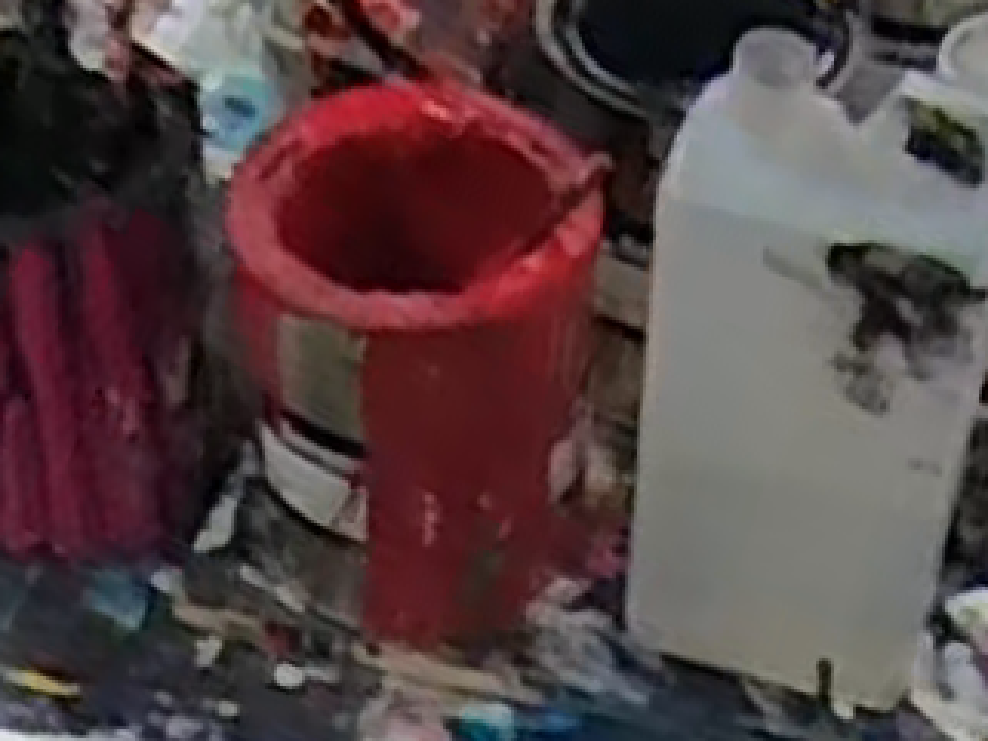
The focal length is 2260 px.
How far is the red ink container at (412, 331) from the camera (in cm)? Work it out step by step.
Endpoints: (412, 80), (412, 649)
Physical size ≈ 18.2 cm
Size in the image = 649 - 80 = 569 px
Depth = focal length × physical size / size in the image = 2260 × 18.2 / 569 = 72.3 cm
